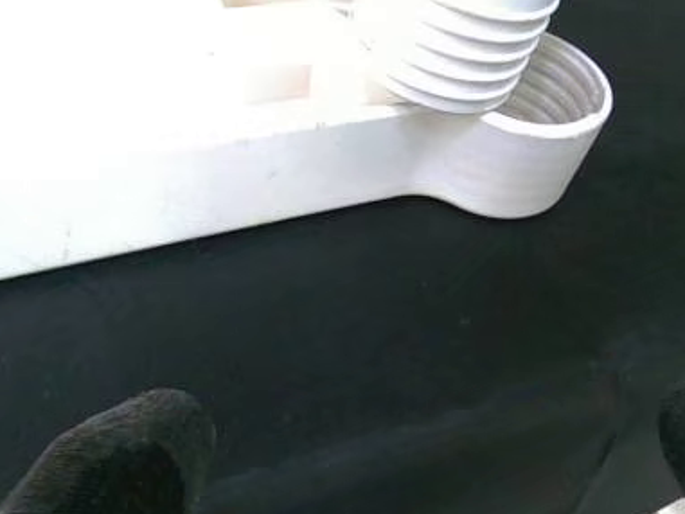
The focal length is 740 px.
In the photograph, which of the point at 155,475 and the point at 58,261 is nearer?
the point at 155,475

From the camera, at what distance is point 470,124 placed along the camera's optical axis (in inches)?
9.55

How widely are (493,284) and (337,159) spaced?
2.71 inches

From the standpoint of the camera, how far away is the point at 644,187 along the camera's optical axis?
30.0cm

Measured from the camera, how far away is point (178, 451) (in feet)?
0.288

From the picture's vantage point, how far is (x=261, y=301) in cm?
23.6

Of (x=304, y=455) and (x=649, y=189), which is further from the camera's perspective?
(x=649, y=189)

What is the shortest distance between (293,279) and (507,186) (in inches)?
3.30

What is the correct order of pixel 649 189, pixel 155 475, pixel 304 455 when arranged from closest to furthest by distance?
1. pixel 155 475
2. pixel 304 455
3. pixel 649 189

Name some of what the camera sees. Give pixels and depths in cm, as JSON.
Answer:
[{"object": "round socket", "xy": [540, 135], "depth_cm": 24.4}]

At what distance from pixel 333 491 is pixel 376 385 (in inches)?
1.38

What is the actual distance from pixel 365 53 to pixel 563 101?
0.087 meters

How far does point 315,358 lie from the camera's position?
22.5cm

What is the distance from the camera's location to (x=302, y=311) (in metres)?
0.236

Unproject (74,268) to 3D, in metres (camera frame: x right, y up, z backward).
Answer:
(-0.084, -0.004, -0.237)

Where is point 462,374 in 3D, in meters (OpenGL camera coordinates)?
(0.038, -0.037, -0.228)

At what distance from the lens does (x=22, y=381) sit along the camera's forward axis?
20.7 cm

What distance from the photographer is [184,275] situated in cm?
24.0
